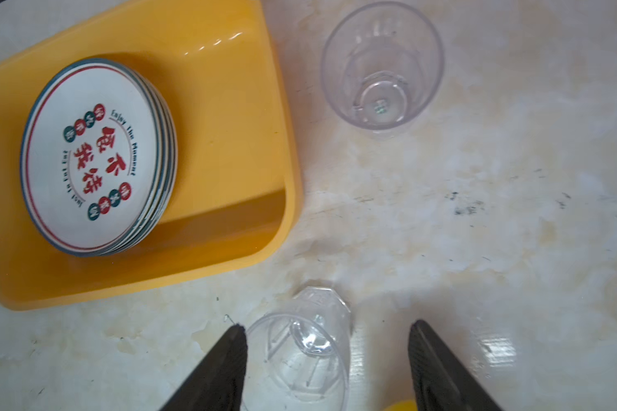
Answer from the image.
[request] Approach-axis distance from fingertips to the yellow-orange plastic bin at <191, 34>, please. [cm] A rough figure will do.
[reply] 28 cm
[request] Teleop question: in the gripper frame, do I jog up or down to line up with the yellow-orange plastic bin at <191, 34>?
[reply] up
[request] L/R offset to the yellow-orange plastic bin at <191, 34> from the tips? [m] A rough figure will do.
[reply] left by 0.15 m
